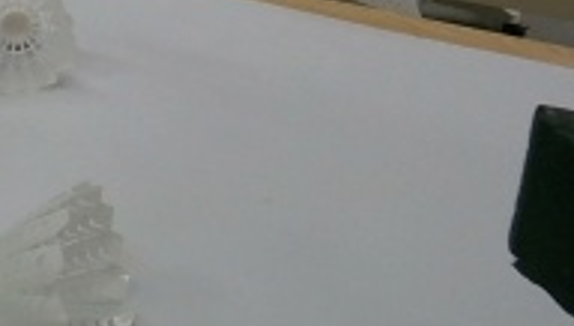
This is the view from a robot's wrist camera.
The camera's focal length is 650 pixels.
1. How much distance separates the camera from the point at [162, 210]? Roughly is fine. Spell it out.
two hundred sixty millimetres
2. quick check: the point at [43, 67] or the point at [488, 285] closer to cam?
the point at [488, 285]
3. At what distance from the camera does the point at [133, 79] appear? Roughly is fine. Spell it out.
three hundred fifty-four millimetres
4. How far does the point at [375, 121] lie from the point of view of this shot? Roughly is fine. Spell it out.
three hundred forty-three millimetres
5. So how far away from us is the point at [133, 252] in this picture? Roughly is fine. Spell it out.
two hundred thirty-seven millimetres
